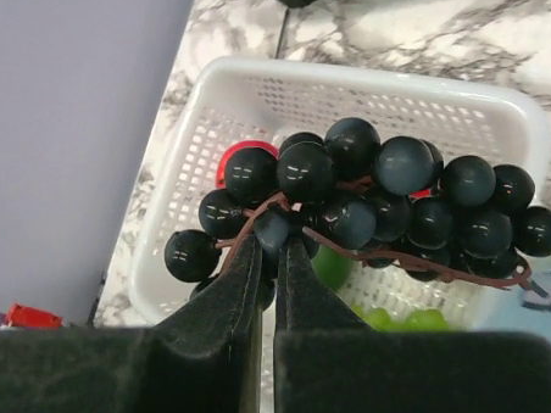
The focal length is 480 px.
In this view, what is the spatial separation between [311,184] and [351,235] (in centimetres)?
2.0

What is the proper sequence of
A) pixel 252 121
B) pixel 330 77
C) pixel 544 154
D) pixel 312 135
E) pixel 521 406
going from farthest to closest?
pixel 252 121 → pixel 330 77 → pixel 544 154 → pixel 312 135 → pixel 521 406

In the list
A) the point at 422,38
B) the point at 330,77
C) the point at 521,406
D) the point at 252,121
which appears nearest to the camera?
the point at 521,406

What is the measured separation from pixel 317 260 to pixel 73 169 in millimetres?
471

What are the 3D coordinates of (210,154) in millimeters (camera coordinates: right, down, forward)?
(-68, -55, 502)

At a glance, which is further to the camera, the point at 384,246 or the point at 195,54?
the point at 195,54

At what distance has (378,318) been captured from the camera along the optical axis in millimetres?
376

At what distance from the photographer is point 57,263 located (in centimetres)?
72.7

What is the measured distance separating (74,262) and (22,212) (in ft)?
0.367

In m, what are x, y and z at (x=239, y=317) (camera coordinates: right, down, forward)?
(-0.006, 0.019, 0.086)

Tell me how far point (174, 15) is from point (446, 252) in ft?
2.359

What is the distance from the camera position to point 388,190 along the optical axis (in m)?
0.149

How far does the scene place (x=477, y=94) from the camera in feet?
0.942

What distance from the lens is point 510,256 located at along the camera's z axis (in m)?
0.164

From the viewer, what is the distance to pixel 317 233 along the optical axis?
0.463 ft

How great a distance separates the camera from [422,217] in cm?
15.8

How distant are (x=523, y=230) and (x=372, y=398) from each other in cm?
15.3

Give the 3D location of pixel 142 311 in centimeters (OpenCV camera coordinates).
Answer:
(-12.7, 9.9, 46.5)

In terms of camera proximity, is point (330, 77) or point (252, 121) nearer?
point (330, 77)

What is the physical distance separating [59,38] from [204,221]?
61.6 centimetres

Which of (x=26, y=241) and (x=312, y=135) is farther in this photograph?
(x=26, y=241)

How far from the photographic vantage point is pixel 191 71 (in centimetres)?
68.6

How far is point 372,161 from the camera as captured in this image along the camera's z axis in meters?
0.150
